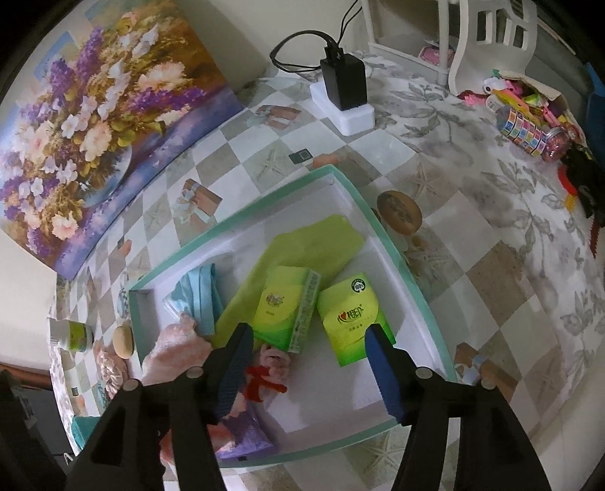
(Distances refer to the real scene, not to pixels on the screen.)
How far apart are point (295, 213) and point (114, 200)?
38.5cm

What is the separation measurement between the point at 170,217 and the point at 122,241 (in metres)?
0.136

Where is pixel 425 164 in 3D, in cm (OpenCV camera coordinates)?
(13.5, -11.6, 22.0)

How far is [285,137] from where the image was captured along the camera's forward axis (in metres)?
0.278

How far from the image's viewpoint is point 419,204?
0.211 meters

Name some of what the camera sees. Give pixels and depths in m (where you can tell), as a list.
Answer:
- flower painting (95, 106)
- white block (357, 120): 0.241 m
- green cloth (314, 246): 0.218 m

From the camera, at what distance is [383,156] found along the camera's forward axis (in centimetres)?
23.8

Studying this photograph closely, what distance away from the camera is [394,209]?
0.712 feet

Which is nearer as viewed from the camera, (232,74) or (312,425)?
(312,425)

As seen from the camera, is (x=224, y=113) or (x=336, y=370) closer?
(x=336, y=370)

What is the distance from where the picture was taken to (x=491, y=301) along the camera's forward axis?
16.7cm

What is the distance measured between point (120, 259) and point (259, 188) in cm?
28.1

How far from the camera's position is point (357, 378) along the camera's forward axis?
0.179 meters

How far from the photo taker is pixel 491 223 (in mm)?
186

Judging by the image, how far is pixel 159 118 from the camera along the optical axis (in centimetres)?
27.2

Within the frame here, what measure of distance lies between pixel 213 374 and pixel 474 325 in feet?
0.692

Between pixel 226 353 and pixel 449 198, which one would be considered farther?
pixel 449 198

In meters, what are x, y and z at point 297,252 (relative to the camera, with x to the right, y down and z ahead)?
(-0.009, -0.012, 0.219)
